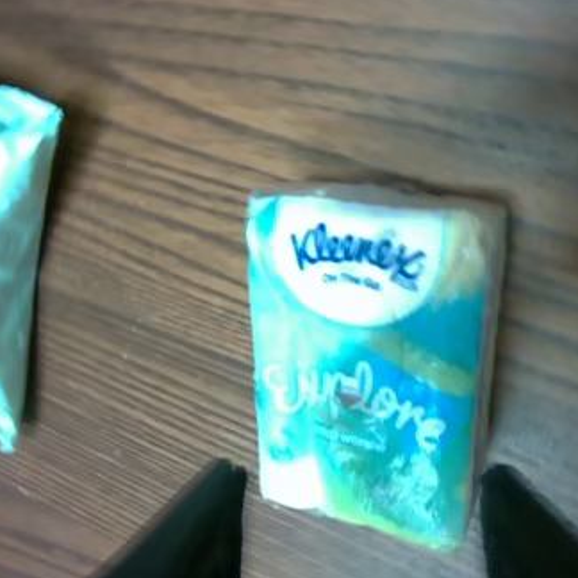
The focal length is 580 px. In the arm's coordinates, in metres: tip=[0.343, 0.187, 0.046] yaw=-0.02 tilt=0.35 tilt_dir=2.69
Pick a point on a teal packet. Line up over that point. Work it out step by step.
Teal packet: at (373, 257)
Going straight down, the gripper lands at: (412, 425)
Error right in the image ≈ -0.009 m
Error up in the image ≈ 0.033 m
Image right, in the arm's axes = (cos(yaw), sin(yaw)) = (cos(-0.02), sin(-0.02)) = (1.000, -0.020)
Image up, in the arm's axes = (-sin(yaw), cos(yaw)) = (0.020, 1.000)
Move = error right · image right + error up · image up = -0.009 · (1.000, -0.020) + 0.033 · (0.020, 1.000) = (-0.008, 0.033) m
Target = tip + move = (0.343, 0.187) + (-0.008, 0.033) = (0.335, 0.220) m
Length of the move = √((-0.008)² + 0.033²) = 0.034 m
Lined up before moving (within 0.02 m)? 0.034 ≥ 0.02, so no
